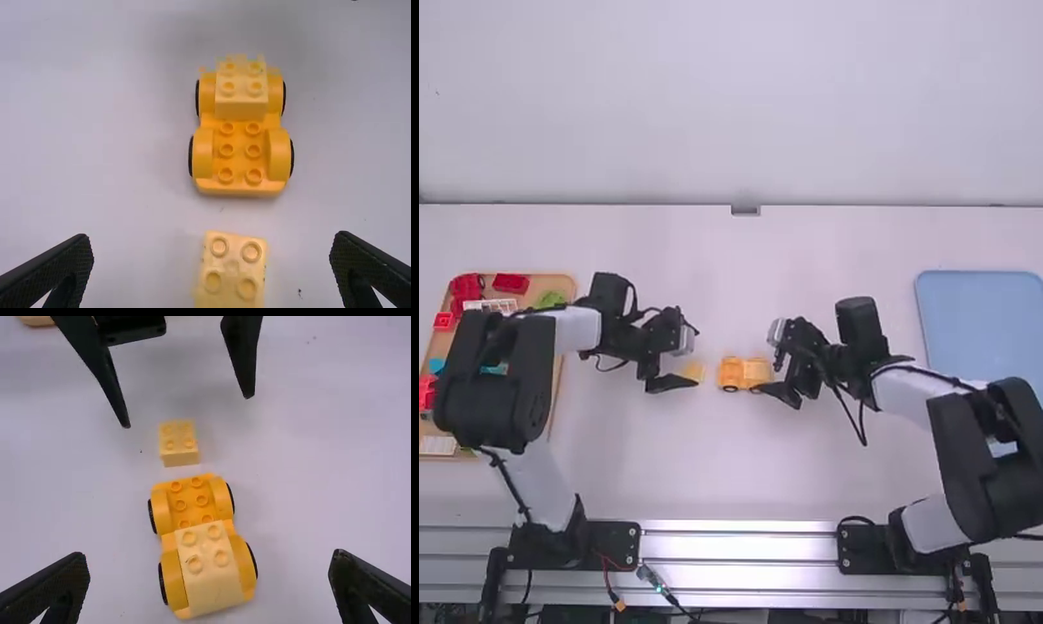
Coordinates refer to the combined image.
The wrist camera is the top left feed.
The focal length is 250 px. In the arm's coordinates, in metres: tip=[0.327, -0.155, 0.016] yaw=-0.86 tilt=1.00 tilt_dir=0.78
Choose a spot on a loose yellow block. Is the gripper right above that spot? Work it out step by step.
Loose yellow block: at (231, 270)
Spot straight below the gripper: (219, 260)
Gap right in the picture ~ 0.007 m
Gap up in the picture ~ -0.004 m
Picture right, in the arm's axes = (cos(yaw), sin(yaw)) = (cos(-0.86), sin(-0.86)) = (0.652, -0.758)
Picture up, in the arm's axes = (-sin(yaw), cos(yaw)) = (0.758, 0.652)
Move = gap right * picture right + gap up * picture up = 0.007 * (0.652, -0.758) + (-0.004) * (0.758, 0.652) = (0.002, -0.008) m
New position = tip + move = (0.327, -0.155) + (0.002, -0.008) = (0.329, -0.163) m
Length of the move = sqrt(0.002**2 + (-0.008)**2) = 0.008 m
Lined up (within 0.02 m)? 0.008 < 0.02, so yes
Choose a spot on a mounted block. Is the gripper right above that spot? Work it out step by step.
Mounted block: at (241, 99)
Spot straight below the gripper: (219, 260)
Gap right in the picture ~ 0.017 m
Gap up in the picture ~ 0.086 m
Picture right, in the arm's axes = (cos(yaw), sin(yaw)) = (cos(-0.86), sin(-0.86)) = (0.652, -0.758)
Picture up, in the arm's axes = (-sin(yaw), cos(yaw)) = (0.758, 0.652)
Move = gap right * picture right + gap up * picture up = 0.017 * (0.652, -0.758) + 0.086 * (0.758, 0.652) = (0.076, 0.043) m
New position = tip + move = (0.327, -0.155) + (0.076, 0.043) = (0.403, -0.112) m
Length of the move = sqrt(0.076**2 + 0.043**2) = 0.087 m
Lined up (within 0.02 m)? 0.087 >= 0.02, so no
